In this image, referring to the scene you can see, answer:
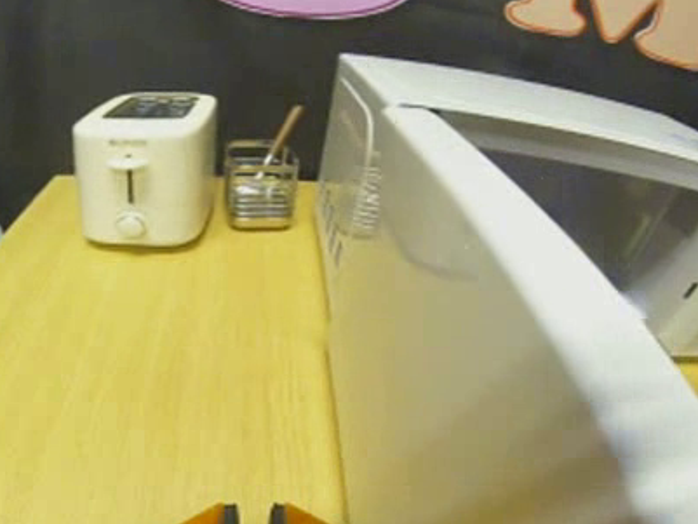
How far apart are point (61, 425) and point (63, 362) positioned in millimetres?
65

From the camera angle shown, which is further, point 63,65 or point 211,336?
point 63,65

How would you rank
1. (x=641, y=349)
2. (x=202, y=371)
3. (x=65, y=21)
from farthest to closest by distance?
(x=65, y=21), (x=202, y=371), (x=641, y=349)

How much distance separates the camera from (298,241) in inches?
22.39

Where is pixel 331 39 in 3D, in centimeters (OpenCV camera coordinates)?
(-1.2, -31.9, 65.1)

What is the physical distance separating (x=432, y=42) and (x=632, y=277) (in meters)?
0.402

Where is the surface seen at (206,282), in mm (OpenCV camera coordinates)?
(-126, 20, 479)

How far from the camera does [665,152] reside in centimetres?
37.1

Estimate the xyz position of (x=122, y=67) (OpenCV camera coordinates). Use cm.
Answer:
(-27.2, -28.7, 62.0)

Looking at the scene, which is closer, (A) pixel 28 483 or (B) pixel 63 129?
(A) pixel 28 483

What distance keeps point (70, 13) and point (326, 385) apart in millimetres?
580

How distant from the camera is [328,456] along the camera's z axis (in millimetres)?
337

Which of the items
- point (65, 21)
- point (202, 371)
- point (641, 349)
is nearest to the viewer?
point (641, 349)

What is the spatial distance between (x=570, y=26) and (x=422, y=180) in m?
0.600

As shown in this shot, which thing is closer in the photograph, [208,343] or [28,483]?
[28,483]

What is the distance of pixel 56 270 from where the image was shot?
1.474ft

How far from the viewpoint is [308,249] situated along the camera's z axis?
0.558 meters

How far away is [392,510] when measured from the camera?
22.9cm

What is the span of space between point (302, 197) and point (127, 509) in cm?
47.5

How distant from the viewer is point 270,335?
0.435 metres

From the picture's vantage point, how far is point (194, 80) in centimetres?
65.7

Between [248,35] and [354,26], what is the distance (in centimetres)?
13.2

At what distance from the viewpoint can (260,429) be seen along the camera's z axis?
1.136 ft
